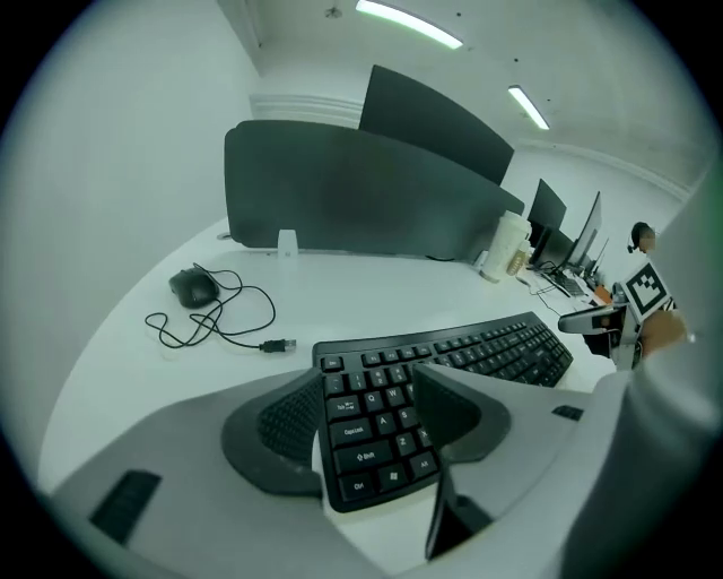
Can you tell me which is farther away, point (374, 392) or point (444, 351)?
point (444, 351)
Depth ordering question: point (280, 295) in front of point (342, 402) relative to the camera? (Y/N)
N.
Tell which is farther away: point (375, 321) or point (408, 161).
point (408, 161)
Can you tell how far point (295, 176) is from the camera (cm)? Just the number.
26.5
